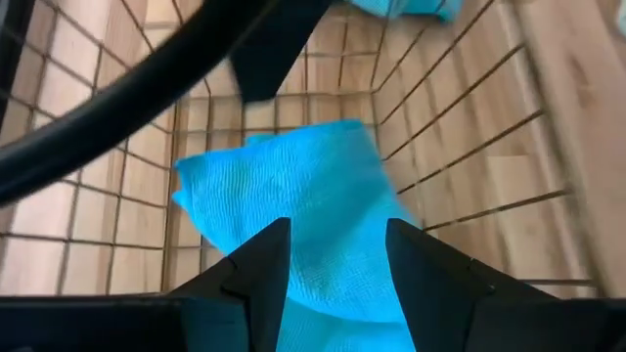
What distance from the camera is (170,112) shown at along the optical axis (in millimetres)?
242

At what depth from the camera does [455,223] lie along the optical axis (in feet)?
0.721

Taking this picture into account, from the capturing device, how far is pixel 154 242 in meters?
0.214

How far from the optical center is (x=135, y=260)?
21.0 cm

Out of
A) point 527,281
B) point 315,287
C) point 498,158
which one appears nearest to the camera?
point 315,287

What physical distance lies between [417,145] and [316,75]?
96mm

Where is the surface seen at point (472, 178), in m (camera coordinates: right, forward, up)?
(0.115, 0.229, 0.000)

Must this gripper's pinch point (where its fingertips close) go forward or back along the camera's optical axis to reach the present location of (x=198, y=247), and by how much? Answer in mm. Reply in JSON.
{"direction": "forward", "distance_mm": 103}

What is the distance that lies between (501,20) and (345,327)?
0.917 ft

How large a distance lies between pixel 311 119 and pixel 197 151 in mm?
88

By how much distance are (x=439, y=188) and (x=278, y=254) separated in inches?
6.95

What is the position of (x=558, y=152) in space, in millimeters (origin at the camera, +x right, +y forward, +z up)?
(182, 235, 20)

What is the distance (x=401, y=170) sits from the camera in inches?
9.08

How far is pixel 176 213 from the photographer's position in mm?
220

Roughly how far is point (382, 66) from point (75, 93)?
0.798 ft

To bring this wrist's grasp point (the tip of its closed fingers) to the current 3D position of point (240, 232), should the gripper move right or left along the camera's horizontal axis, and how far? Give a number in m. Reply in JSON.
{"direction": "left", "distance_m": 0.051}

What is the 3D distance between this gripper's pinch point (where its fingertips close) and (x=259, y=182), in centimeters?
8.1

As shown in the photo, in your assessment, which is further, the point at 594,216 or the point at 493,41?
the point at 493,41

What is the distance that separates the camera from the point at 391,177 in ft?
0.751

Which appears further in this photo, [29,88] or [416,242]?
[29,88]

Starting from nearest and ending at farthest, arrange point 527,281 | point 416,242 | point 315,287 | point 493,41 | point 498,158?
point 416,242 < point 315,287 < point 527,281 < point 498,158 < point 493,41

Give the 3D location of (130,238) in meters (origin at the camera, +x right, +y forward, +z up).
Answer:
(-0.126, 0.214, -0.040)

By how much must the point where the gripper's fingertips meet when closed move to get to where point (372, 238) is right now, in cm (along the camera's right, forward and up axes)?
(2.1, 6.5, -1.4)

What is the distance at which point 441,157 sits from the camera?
0.767 ft

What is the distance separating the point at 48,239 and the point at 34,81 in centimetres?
12.9

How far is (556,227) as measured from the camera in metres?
0.219
